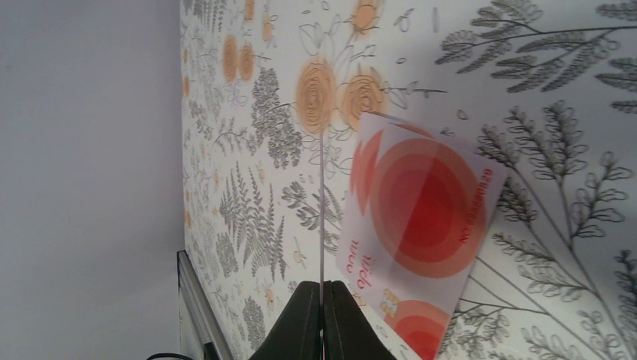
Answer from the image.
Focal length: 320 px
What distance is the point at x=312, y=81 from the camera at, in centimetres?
Maybe 18.2 centimetres.
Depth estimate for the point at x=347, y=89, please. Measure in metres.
0.158 metres or so.
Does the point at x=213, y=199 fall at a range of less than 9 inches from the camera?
No.
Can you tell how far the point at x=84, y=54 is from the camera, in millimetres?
418 millimetres, roughly.
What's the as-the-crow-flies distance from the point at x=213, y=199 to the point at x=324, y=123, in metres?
Roughly 0.243 metres.
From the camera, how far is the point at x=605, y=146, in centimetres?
7.8 centimetres or so.
